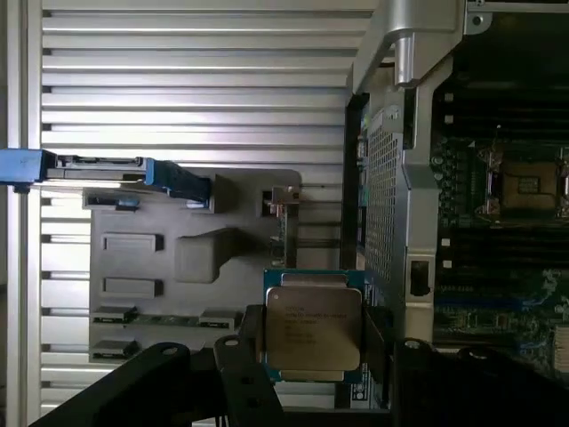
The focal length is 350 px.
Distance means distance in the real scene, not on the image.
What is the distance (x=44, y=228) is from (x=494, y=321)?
0.480 m

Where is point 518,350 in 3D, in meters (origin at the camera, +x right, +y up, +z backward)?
(0.235, -0.132, -0.346)

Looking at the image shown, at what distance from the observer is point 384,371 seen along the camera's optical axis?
114 mm

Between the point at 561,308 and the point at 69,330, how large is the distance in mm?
510

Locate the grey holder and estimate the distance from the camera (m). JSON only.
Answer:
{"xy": [196, 258], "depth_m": 0.224}

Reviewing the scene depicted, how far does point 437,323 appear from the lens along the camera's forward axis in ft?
1.147

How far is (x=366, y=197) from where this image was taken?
12.16 inches

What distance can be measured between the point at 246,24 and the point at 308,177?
0.173 meters

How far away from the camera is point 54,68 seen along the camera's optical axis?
0.372m

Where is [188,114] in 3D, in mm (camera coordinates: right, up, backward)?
(-100, 109, -368)

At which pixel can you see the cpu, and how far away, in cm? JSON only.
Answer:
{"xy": [313, 327], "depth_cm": 14.5}

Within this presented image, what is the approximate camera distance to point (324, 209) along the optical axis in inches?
14.42

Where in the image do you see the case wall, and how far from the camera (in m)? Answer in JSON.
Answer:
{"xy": [391, 205], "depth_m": 0.229}

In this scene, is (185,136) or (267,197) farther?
(185,136)

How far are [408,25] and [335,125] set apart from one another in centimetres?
17.1

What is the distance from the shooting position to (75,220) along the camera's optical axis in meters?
0.374

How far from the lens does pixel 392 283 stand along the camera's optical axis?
0.220 m

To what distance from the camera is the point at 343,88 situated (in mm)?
363

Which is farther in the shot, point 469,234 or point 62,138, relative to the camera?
point 62,138

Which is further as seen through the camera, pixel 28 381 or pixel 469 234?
pixel 28 381
